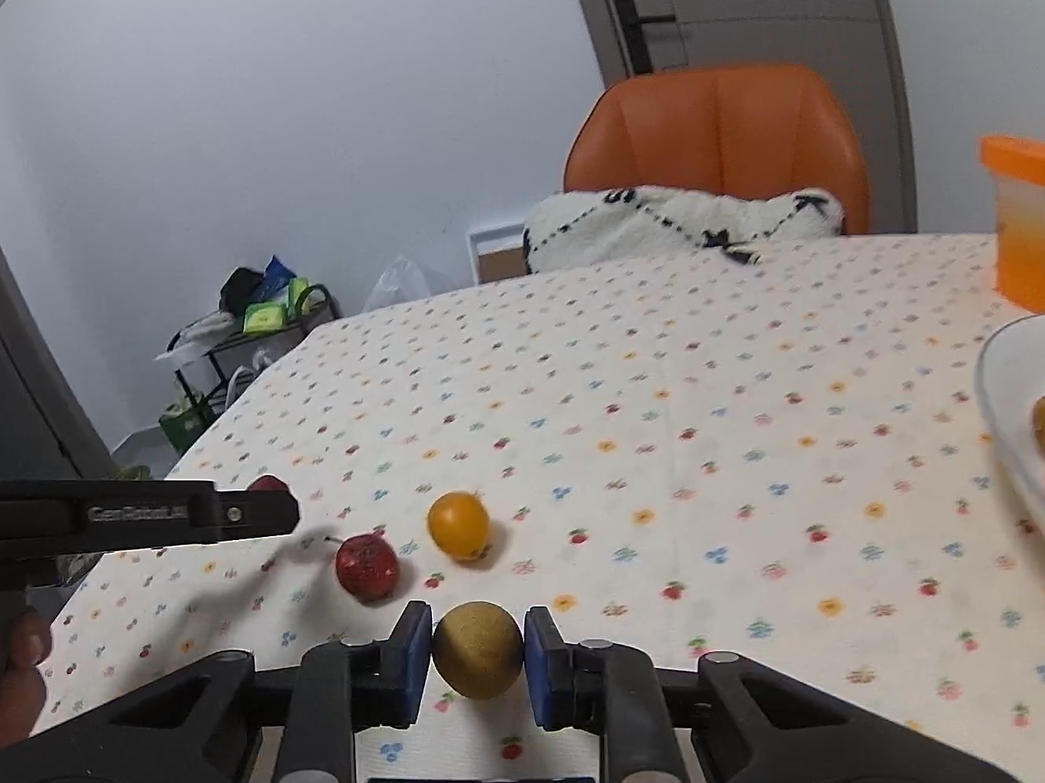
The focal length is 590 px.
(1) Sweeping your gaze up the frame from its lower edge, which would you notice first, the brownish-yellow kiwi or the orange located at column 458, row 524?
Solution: the brownish-yellow kiwi
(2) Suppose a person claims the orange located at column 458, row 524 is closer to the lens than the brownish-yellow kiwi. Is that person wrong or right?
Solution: wrong
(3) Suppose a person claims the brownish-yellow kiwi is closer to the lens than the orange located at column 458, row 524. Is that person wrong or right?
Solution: right
